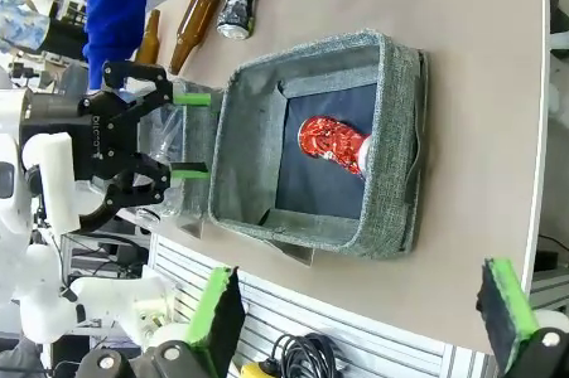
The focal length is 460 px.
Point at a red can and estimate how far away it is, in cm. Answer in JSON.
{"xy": [328, 139], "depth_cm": 51.4}
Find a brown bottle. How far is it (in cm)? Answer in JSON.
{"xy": [205, 1], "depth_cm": 88.8}
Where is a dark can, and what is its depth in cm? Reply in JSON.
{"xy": [235, 20], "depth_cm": 74.7}
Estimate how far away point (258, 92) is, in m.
0.651
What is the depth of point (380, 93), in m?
0.421
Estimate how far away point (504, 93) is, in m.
0.427
